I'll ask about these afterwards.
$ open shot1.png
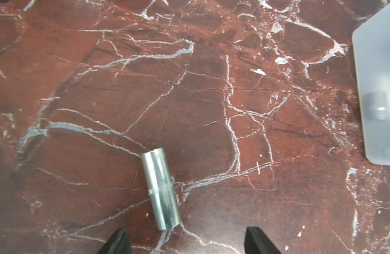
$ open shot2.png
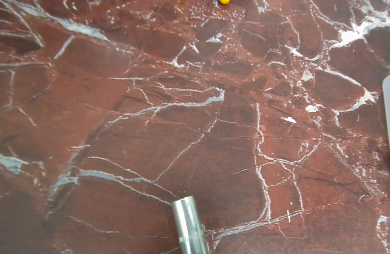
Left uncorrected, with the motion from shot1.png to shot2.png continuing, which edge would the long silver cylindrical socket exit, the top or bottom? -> Bottom
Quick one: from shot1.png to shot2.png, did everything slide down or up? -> Down
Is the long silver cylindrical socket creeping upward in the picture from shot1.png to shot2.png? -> No
